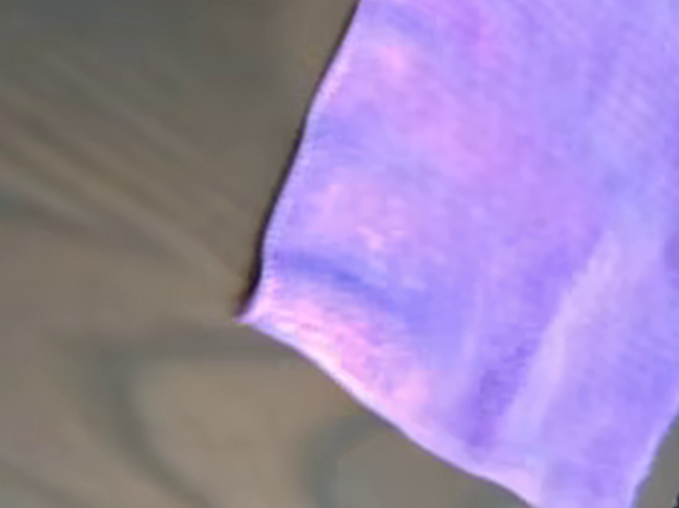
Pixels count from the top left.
- Taking depth into account, what's the distance between the spot at pixel (249, 148) and the spot at pixel (93, 145)?
- 5.6 cm.
- does the camera sit more than 24 cm from the spot at pixel (229, 391)
True or false?
- True.
- Guess how far the spot at pixel (249, 148) is from the lens.
- 30.4 cm.
